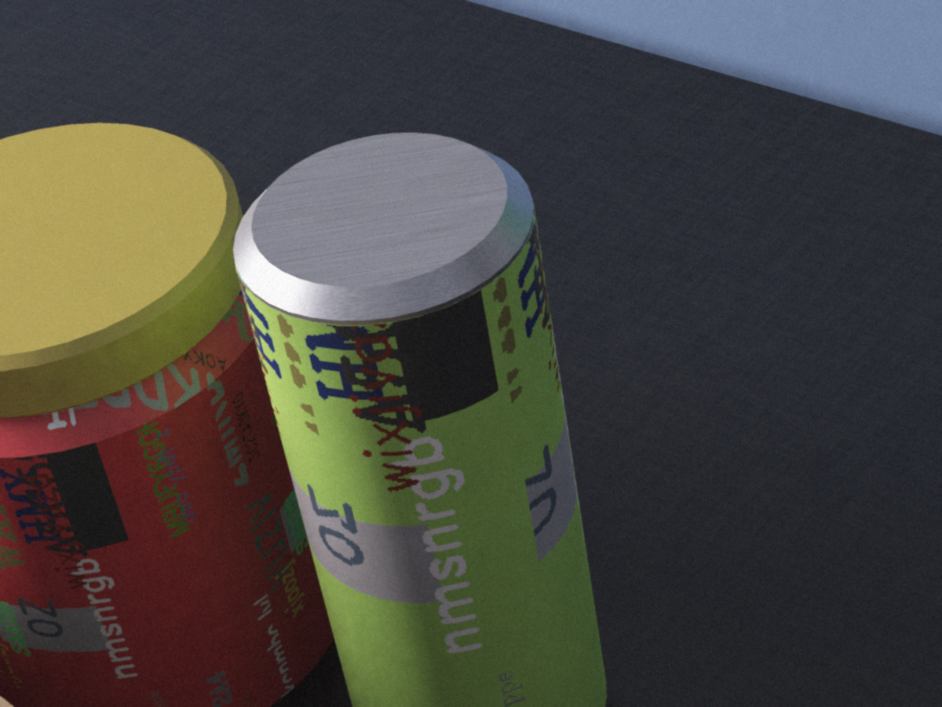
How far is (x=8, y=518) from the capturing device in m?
0.405

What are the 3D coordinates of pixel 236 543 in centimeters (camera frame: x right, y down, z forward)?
(-4.7, 3.8, 42.6)

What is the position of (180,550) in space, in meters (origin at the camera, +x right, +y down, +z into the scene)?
(-0.057, 0.039, 0.417)

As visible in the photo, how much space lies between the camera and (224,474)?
0.415m

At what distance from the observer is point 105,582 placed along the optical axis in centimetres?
41.6

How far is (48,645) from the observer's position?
1.406 ft

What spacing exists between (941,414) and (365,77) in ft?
0.768

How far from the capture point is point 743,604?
46.5 cm

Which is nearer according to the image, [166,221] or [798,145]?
[166,221]

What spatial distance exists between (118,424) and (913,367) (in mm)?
212

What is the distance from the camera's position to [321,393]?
0.363 metres

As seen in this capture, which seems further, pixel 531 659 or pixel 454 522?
pixel 531 659

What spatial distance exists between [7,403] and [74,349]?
0.017m

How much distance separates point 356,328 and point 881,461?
0.186 metres

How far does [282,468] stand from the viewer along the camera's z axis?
432 millimetres

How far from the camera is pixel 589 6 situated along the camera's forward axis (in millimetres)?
671

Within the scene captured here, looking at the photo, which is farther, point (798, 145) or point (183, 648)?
point (798, 145)

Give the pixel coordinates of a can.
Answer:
(425, 423)
